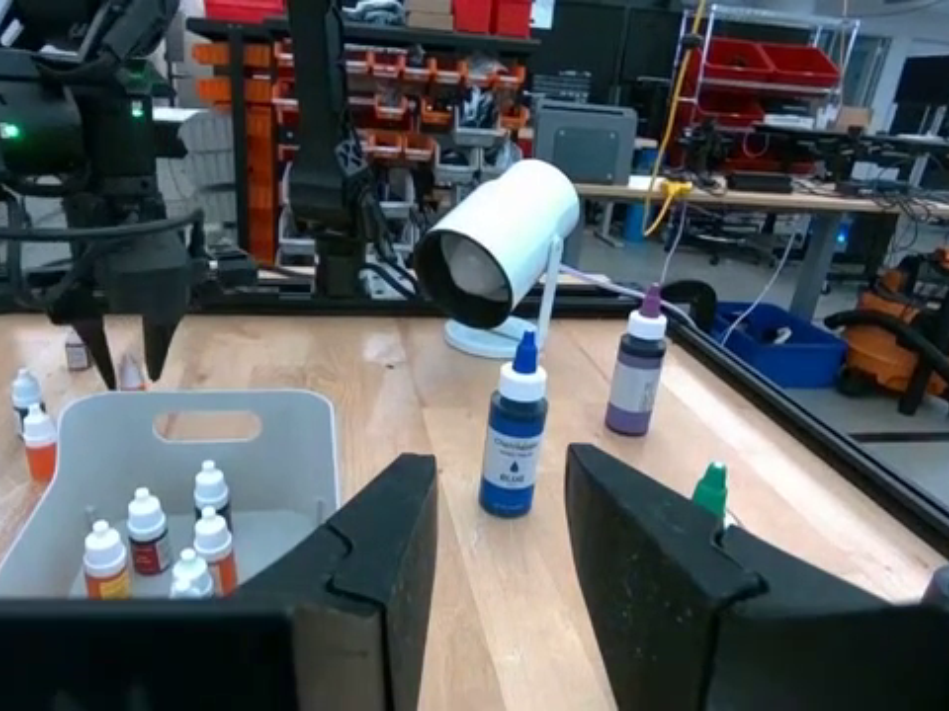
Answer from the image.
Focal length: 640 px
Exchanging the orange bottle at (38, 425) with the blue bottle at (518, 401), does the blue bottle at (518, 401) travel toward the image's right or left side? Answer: left
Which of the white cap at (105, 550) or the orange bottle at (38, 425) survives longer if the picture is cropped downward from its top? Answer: the white cap
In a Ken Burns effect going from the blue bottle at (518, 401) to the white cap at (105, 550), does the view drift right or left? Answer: left
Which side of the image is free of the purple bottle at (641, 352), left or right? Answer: left
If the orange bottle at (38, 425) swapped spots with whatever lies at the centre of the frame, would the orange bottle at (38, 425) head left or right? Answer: right
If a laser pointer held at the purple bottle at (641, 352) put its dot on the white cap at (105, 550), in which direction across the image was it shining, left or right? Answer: left
